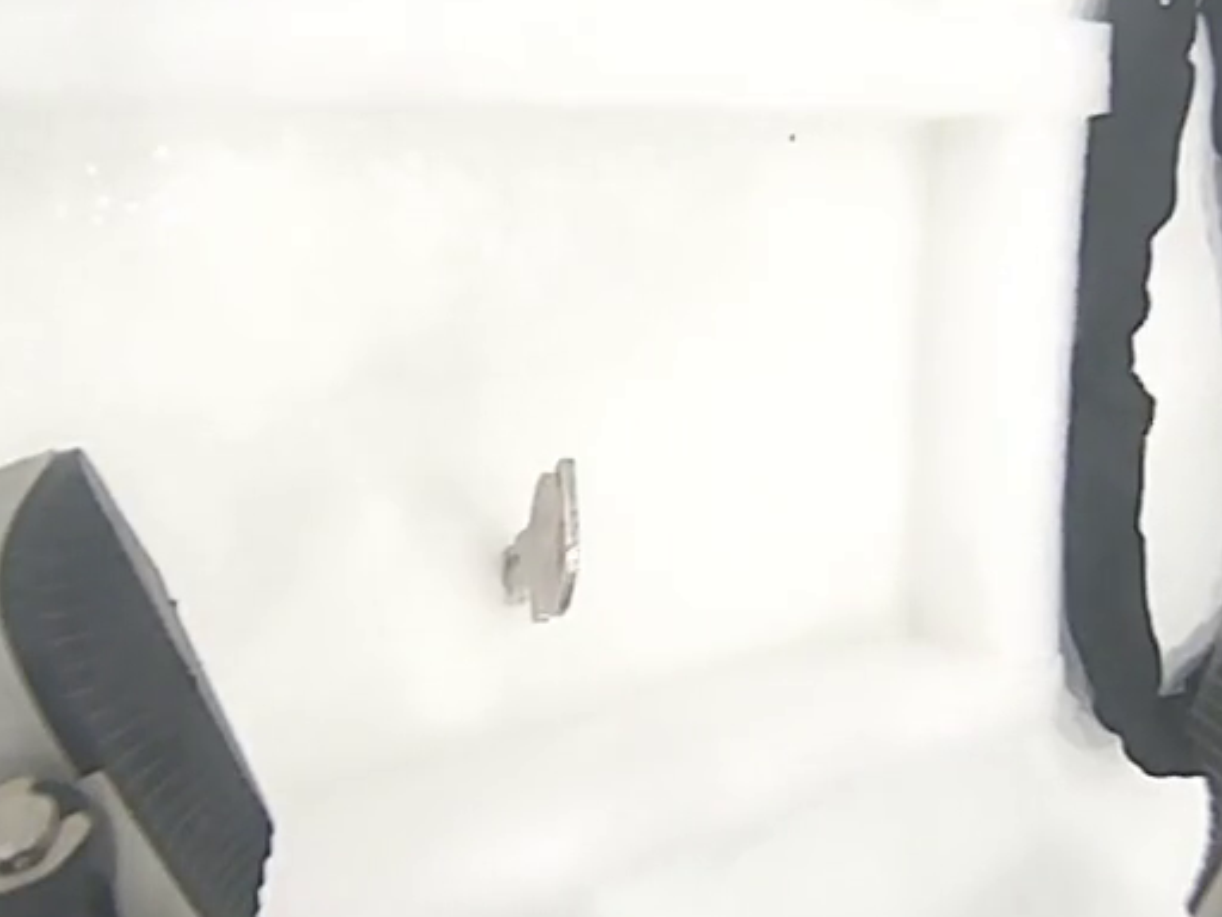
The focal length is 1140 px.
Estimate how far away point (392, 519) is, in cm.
20.3
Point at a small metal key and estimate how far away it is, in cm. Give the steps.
Position in the image: (540, 576)
Opposite edges: (540, 476), (540, 622)
Size in pixels = 622 - 476 = 146 px
Real size ≈ 2.8 cm
Distance = focal length × real size / size in pixels = 1140 × 2.8 / 146 = 21.9 cm
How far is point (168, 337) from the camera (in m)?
0.174
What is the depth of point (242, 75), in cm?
15.7
